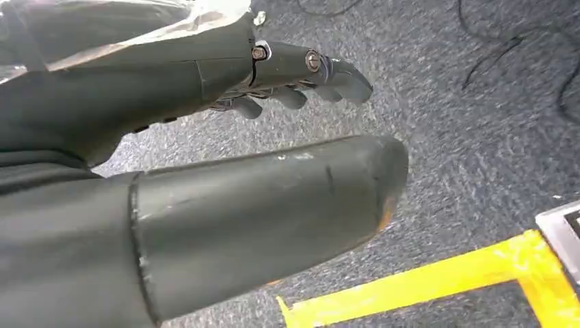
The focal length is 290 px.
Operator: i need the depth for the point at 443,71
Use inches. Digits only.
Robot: 24.0
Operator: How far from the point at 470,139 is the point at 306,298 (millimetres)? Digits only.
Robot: 509
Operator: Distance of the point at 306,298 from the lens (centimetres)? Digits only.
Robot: 70.7
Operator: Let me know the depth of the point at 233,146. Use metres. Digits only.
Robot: 0.912
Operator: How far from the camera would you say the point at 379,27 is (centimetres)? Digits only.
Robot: 70.3
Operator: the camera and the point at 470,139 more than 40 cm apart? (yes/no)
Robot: yes
